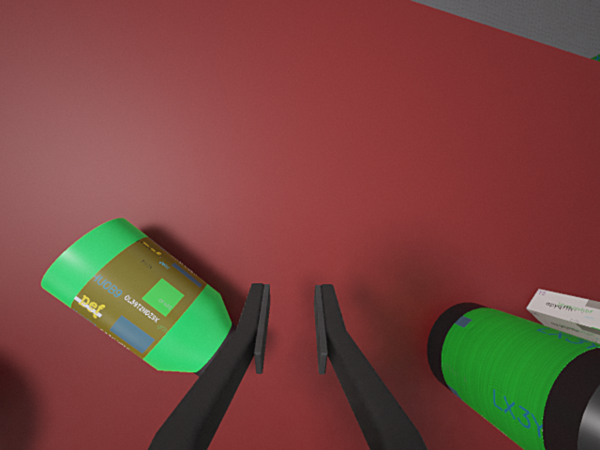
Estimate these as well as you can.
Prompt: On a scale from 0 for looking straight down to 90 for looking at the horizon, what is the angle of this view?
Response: 11°

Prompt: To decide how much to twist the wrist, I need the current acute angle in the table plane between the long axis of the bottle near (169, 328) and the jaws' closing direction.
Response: 40°

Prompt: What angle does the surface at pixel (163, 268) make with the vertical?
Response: 32°

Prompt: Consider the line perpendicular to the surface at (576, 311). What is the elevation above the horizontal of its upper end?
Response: 0°

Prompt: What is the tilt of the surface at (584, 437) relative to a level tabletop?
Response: 53°

